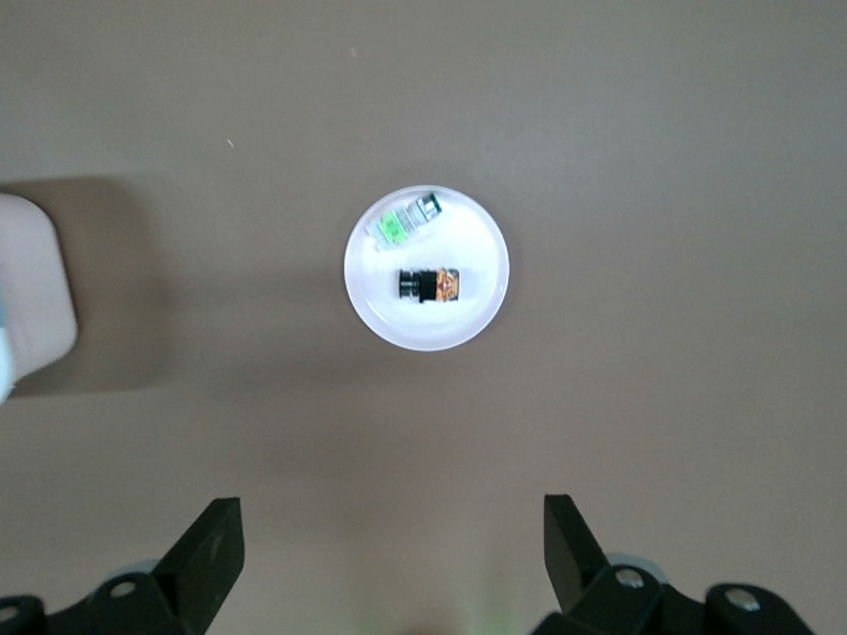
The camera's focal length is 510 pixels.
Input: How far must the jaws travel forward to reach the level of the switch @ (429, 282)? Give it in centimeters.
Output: Approximately 41.2 cm.
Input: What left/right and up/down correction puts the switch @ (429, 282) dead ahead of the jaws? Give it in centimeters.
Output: 1.8 cm to the right, then 5.3 cm up.
